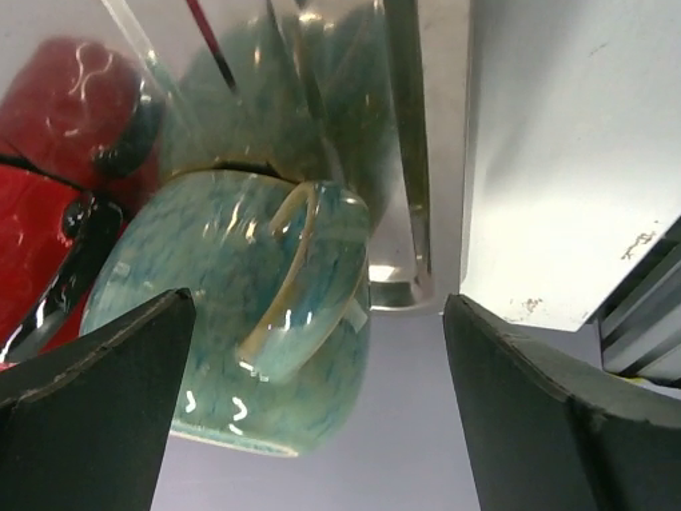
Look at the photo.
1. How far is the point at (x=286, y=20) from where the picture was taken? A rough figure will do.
12cm.
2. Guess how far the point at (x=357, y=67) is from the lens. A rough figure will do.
13cm.
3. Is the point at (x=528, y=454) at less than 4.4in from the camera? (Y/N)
Y.
